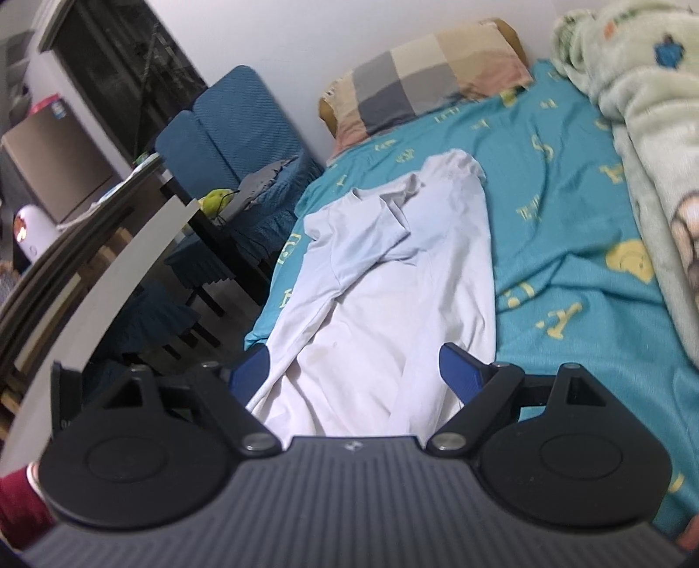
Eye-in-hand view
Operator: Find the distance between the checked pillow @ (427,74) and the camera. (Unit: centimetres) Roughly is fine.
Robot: Roughly 89 centimetres.
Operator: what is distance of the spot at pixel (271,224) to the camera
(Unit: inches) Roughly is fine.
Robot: Depth: 48 inches.
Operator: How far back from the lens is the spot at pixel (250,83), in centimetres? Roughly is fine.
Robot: Approximately 124 centimetres.
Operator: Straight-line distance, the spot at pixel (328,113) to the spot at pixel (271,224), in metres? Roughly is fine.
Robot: I'd say 0.50 metres.
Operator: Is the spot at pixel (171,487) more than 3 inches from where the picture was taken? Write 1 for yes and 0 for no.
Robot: 0
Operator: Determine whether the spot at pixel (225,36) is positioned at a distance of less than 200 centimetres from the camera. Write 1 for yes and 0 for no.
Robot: 1
